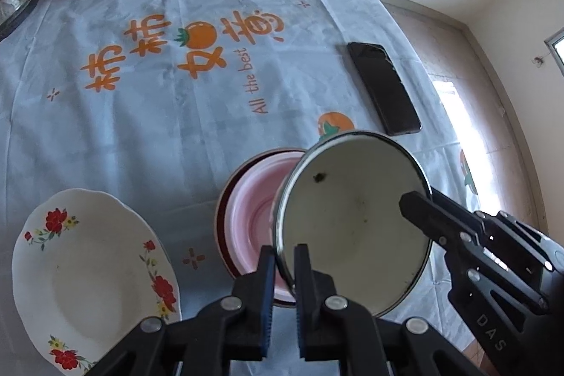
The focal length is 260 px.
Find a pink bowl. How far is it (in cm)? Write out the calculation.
Location: (251, 200)
Edge pixels: (234, 264), (273, 155)
Size in the image = sqrt((273 - 234)**2 + (264 - 155)**2) = 116 px
Physical size ~ 8.8 cm
Distance from the camera = focal length * physical size / size in the image = 260 * 8.8 / 116 = 19.7 cm
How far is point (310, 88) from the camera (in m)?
0.310
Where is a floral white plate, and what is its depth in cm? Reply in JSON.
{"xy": [92, 269], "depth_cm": 18.1}
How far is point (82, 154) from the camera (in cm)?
21.4
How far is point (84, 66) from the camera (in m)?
0.233
